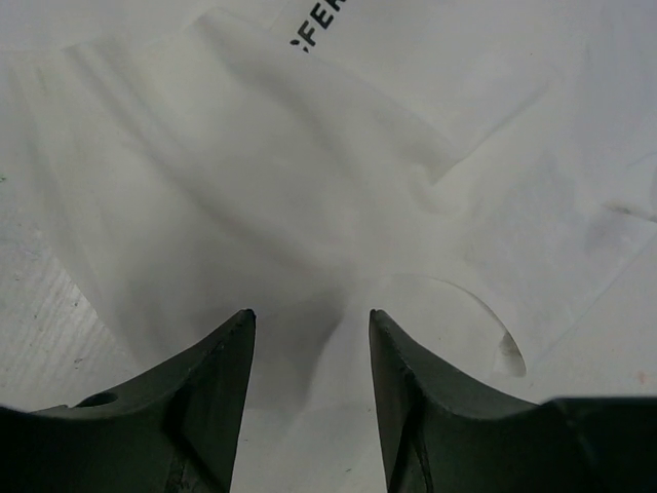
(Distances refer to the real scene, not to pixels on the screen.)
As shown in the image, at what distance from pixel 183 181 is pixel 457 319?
13.3 centimetres

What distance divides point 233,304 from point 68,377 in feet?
0.208

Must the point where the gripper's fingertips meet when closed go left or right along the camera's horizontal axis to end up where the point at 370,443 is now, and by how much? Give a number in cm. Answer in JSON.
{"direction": "right", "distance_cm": 2.5}

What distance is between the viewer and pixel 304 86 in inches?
5.68

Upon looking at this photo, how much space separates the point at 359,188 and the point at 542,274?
10.6 centimetres

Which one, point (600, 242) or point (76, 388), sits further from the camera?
point (600, 242)

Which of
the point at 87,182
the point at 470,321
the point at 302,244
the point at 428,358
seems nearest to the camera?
the point at 428,358

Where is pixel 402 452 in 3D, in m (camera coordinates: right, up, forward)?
(0.014, -0.042, 0.082)

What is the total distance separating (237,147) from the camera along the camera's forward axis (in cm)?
14.3

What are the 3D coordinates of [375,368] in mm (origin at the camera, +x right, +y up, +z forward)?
(13, -37, 126)

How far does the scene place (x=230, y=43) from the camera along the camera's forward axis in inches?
5.30

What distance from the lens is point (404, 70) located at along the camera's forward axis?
15.3cm

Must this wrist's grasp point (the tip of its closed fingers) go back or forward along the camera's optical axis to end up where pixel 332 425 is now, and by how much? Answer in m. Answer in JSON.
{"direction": "forward", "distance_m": 0.032}

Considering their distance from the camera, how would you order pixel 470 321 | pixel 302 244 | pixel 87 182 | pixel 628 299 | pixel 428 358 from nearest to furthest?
pixel 428 358 → pixel 87 182 → pixel 302 244 → pixel 470 321 → pixel 628 299

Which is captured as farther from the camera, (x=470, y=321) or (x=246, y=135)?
(x=470, y=321)

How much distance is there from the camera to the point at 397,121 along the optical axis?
0.515 feet

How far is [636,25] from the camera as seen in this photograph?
17.8 cm

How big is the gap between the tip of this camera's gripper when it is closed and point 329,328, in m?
0.023

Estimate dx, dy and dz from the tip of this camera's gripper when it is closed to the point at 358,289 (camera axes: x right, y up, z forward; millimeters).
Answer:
(18, 8, 21)

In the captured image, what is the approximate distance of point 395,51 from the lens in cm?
15.1

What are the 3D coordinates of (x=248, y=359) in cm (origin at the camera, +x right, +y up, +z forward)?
(-2.9, -3.7, 13.4)

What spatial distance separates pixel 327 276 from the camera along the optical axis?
0.164 m

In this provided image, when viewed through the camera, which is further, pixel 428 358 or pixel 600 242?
pixel 600 242

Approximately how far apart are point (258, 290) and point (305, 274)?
0.019 metres

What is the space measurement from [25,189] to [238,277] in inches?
2.93

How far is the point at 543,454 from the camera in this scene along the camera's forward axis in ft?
0.119

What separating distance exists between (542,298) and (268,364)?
138mm
